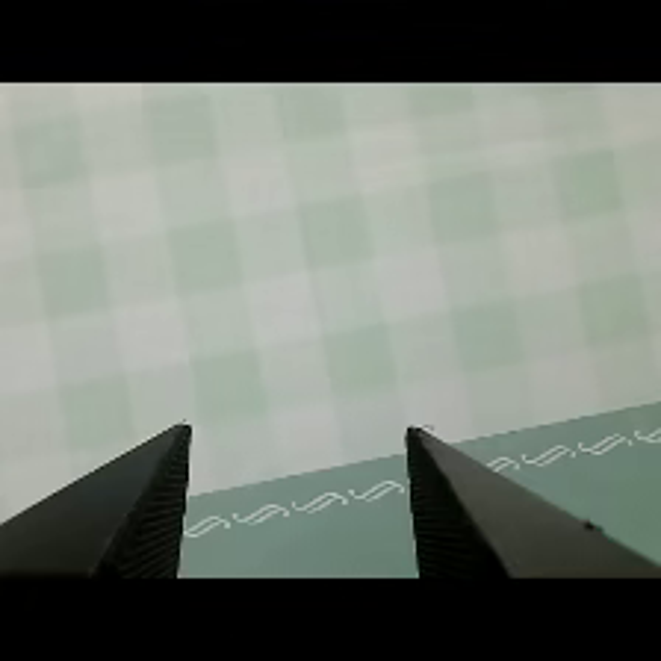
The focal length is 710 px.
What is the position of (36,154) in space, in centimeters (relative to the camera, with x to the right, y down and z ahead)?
(-16.1, -11.1, 42.1)

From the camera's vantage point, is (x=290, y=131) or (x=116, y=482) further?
(x=290, y=131)

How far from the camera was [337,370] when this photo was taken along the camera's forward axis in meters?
0.421

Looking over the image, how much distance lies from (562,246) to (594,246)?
0.065 feet

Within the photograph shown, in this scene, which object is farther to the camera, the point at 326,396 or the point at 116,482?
the point at 326,396

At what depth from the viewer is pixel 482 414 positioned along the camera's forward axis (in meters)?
0.422

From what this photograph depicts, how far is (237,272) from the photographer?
0.421 m

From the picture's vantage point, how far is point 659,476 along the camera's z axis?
0.422 m

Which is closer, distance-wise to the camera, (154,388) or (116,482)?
(116,482)

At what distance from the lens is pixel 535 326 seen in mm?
425

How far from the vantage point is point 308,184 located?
1.393 feet

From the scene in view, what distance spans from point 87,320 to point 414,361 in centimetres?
19.5

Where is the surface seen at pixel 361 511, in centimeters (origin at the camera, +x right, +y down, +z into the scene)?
(3.1, 10.0, 41.6)

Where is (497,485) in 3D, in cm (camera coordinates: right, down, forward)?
(2.5, 1.9, 9.3)

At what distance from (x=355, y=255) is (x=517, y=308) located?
0.336 ft

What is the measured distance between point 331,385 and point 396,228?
0.333 feet

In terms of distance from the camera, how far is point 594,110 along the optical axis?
0.432 meters

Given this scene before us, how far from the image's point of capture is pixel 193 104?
1.394ft

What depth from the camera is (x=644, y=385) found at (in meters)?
0.425

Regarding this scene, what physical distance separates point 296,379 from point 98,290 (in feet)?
0.420
